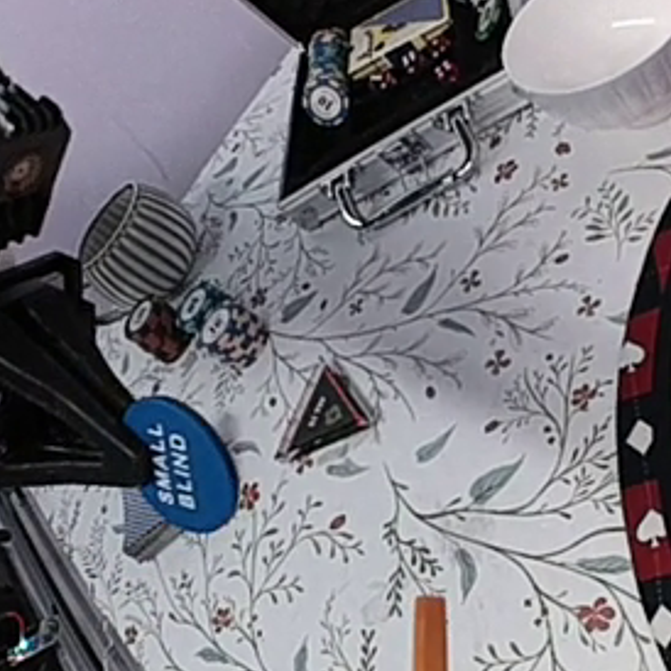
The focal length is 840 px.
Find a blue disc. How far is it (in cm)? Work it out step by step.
Position in the image: (189, 491)
Edges: (167, 397), (203, 532)
Size in pixels = √((203 - 167)² + (532 - 397)²) = 140 px
True size ≈ 4.6 cm
Depth = focal length · true size / size in pixels = 840 · 4.6 / 140 = 27.6 cm
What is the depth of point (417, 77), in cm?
57.7
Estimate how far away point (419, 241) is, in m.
0.508
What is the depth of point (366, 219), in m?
0.542
